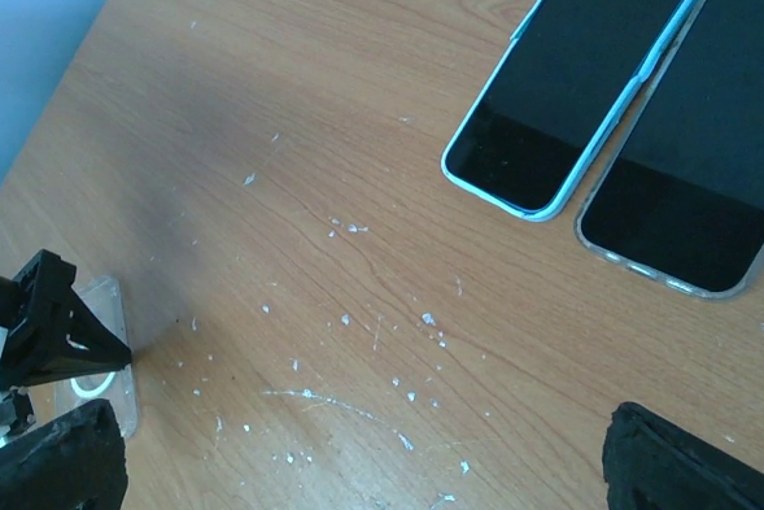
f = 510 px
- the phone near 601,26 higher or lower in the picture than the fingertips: higher
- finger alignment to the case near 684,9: 16 cm to the right; 6 cm up
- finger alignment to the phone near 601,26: 13 cm to the right; 5 cm up
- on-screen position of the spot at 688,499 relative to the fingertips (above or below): below
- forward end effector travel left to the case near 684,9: 20 cm
